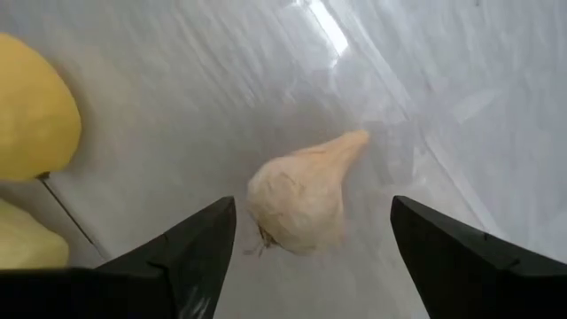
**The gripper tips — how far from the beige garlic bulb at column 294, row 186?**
Around 1.3 cm.

